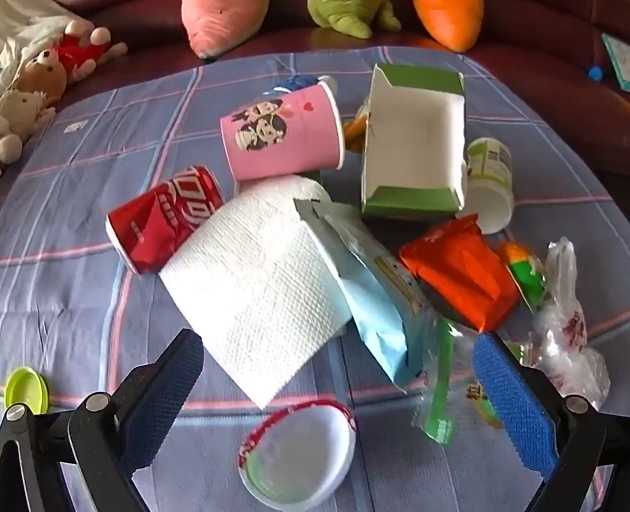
Depth order question: does pixel [92, 137] come after the open carton at [411, 150] going away from the camera? Answer yes or no.
Yes
how far the pink paper cup at [281, 140] from the white paper towel at [259, 281]
102 millimeters
between the orange wrapper at [460, 269] and the white jar at [489, 183] which is further from camera
The white jar
